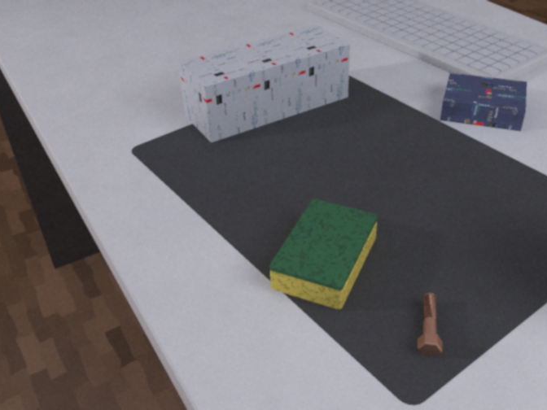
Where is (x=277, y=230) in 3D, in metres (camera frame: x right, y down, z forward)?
(0.003, 0.024, 0.570)

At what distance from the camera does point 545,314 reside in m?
0.48

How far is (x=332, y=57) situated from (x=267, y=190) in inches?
7.86

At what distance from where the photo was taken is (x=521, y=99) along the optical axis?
0.69m

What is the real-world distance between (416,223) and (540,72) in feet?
1.20

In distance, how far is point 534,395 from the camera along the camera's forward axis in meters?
0.42

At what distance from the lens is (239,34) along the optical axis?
0.93 meters

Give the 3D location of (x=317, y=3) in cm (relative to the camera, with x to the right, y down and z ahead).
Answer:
(7.0, -32.0, 97.7)

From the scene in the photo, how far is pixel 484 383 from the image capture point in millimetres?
433

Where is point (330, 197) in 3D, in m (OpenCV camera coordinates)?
(0.056, -0.008, 0.607)

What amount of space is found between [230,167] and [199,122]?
85 millimetres

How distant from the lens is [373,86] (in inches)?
30.85

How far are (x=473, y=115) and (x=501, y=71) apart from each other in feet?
0.40

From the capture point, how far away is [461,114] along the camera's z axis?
2.293ft

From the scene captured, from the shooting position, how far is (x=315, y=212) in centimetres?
54.4

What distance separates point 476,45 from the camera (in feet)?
2.73
